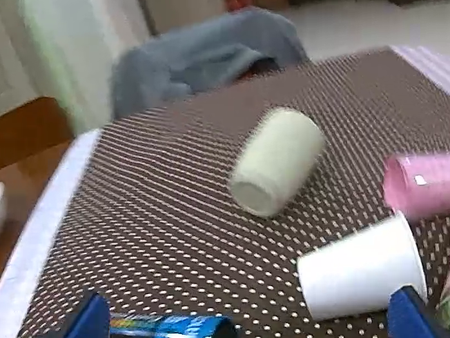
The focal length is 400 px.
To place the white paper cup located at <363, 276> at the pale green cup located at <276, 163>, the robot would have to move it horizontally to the left in the image.
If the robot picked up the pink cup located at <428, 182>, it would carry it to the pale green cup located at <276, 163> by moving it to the left in the frame.
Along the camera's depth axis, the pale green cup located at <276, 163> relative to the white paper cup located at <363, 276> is farther.
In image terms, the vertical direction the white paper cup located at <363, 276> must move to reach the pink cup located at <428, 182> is up.
